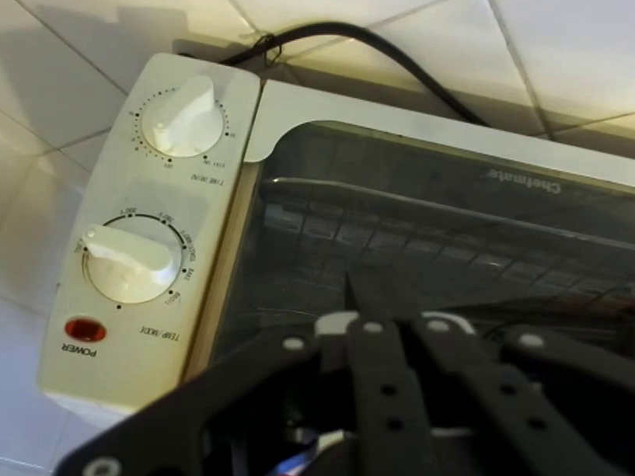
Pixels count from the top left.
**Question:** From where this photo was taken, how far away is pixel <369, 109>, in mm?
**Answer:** 287

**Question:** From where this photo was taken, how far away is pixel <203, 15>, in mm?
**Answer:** 289

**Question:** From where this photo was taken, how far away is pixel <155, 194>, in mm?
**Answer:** 247

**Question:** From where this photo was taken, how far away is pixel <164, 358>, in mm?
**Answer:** 219

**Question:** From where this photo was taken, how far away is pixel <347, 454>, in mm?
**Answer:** 90

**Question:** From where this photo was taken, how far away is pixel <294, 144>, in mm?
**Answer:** 277

